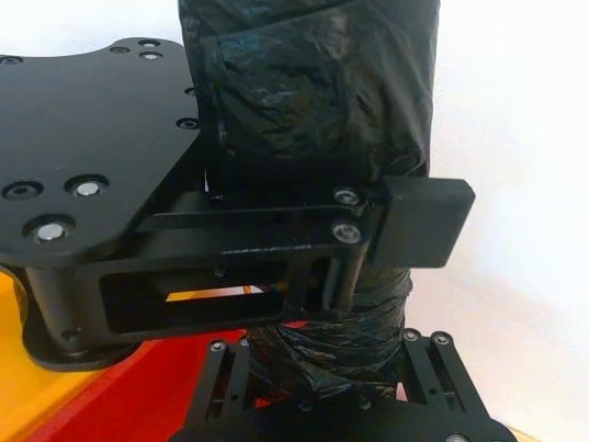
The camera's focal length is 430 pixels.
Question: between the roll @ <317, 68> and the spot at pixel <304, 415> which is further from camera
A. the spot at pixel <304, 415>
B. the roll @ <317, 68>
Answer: A. the spot at pixel <304, 415>

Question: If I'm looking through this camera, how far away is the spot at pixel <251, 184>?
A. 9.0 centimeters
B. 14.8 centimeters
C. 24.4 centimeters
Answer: A. 9.0 centimeters

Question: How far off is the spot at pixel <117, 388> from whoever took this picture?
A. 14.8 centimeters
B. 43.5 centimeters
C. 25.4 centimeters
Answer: C. 25.4 centimeters

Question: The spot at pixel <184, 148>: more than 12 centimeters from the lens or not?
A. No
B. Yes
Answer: A. No

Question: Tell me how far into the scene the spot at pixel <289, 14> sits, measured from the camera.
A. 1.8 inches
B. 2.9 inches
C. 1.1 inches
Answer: B. 2.9 inches

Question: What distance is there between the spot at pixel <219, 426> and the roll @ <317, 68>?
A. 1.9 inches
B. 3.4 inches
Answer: B. 3.4 inches

